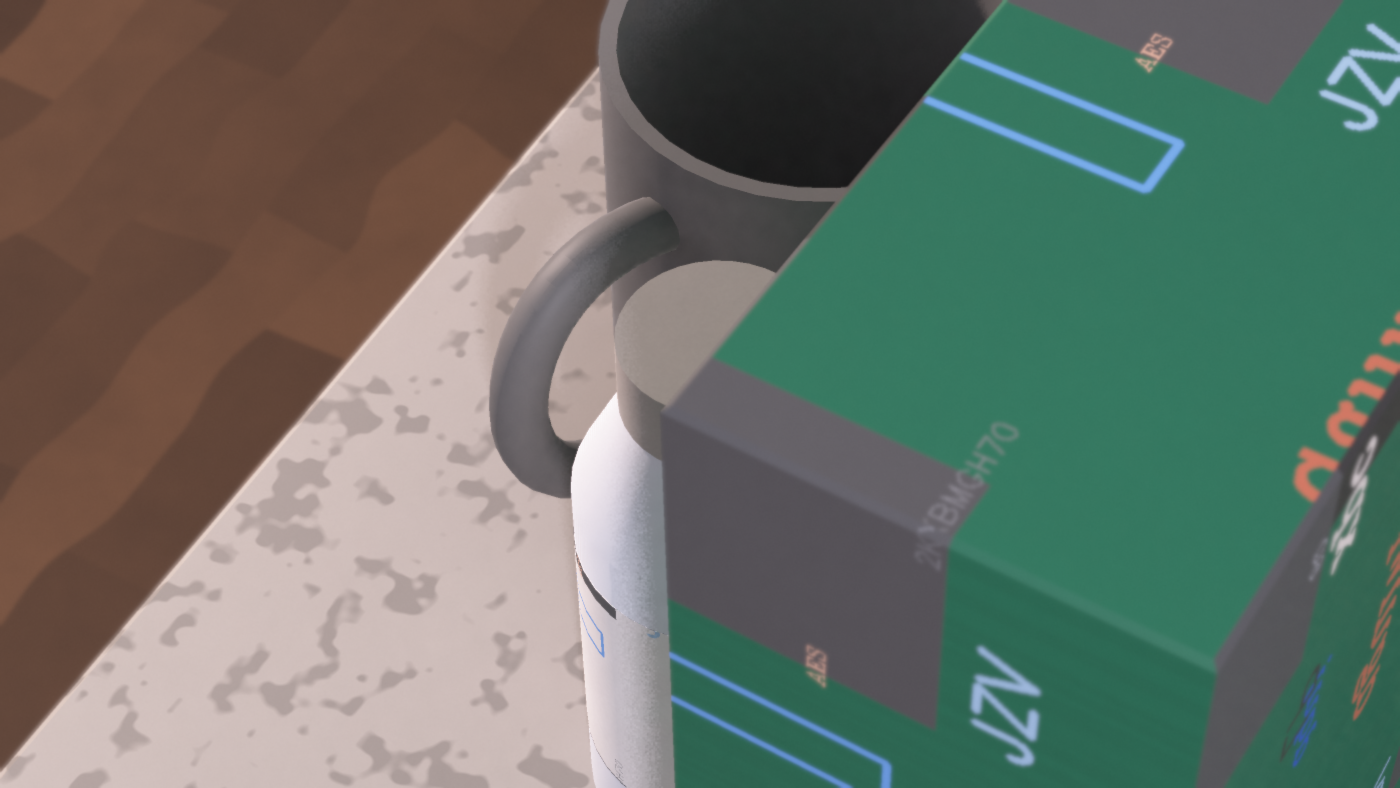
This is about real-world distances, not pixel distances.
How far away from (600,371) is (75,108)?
4.722ft

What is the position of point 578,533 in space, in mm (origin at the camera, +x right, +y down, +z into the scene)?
(-18, 21, 466)

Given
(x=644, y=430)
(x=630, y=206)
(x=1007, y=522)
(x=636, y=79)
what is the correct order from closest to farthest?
(x=1007, y=522) < (x=644, y=430) < (x=630, y=206) < (x=636, y=79)

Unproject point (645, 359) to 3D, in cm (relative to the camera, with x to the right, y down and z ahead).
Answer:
(-0.8, -0.5, 44.0)

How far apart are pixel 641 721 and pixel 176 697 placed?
0.096 m

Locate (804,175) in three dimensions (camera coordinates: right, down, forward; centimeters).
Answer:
(2.0, -4.1, 58.2)

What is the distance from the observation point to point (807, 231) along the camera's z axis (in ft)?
1.612

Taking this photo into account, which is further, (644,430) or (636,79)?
(636,79)

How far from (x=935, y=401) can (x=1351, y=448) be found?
3.9 centimetres

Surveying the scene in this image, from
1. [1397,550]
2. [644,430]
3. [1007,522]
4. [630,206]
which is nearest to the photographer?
[1007,522]

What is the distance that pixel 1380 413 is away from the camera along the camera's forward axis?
293 mm

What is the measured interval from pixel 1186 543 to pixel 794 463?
3.7 cm

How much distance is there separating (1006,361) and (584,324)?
0.296 m

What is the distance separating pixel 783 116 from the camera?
56.9 cm

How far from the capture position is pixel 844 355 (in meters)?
0.298

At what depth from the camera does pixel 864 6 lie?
548 millimetres

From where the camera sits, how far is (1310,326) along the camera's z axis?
300 mm

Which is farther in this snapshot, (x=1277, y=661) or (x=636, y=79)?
(x=636, y=79)

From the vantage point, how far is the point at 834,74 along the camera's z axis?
0.562 metres

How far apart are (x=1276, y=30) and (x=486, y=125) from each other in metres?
1.632

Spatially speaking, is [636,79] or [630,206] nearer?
[630,206]

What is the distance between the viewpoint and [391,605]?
545 millimetres

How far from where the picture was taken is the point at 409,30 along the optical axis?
200.1 cm
